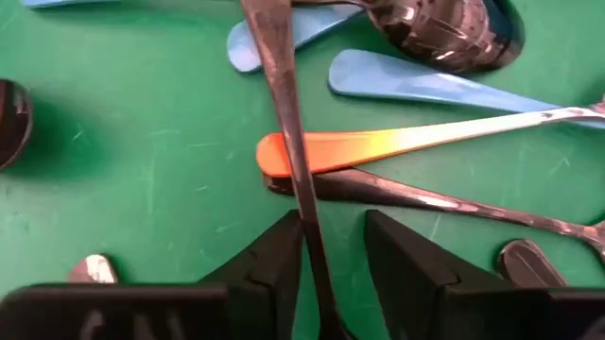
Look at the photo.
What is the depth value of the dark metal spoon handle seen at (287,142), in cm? 9.1 centimeters.
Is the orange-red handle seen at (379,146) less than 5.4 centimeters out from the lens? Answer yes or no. No.
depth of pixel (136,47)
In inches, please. 4.0 inches.
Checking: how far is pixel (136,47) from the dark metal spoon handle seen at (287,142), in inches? 2.4 inches.
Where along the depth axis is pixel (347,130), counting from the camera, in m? 0.094 meters.
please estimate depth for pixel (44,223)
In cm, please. 10.0 centimeters.
